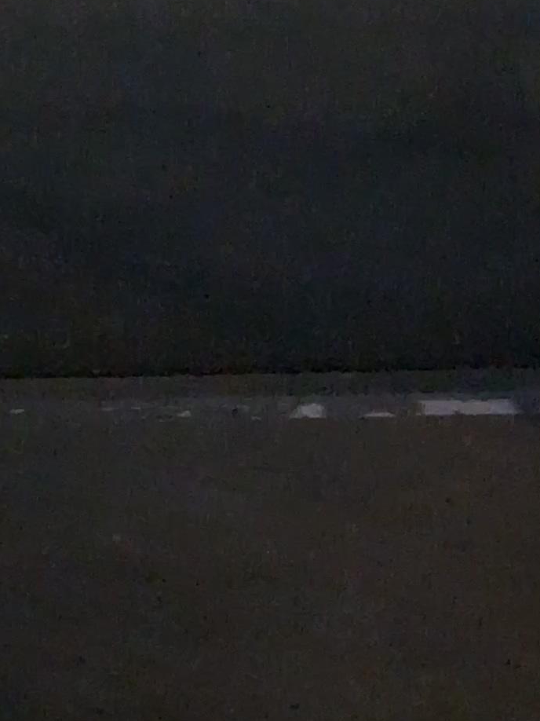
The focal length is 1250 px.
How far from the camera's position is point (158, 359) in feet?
9.30

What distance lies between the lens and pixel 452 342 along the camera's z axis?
289 centimetres

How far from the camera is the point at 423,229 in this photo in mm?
3420

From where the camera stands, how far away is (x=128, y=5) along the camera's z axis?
5.07 metres

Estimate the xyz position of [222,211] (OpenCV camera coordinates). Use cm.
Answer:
(-13, -41, 347)

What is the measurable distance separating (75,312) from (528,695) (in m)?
1.59

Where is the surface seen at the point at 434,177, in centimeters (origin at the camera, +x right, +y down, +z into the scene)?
(49, -54, 373)

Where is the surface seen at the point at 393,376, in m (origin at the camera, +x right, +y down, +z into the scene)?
(0.25, 0.03, 2.56)

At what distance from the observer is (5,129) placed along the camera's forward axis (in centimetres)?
392

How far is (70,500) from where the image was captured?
2.14 metres

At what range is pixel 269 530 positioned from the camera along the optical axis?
207 cm

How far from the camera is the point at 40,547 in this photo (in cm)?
203

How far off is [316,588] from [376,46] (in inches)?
126

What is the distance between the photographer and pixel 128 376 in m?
2.65
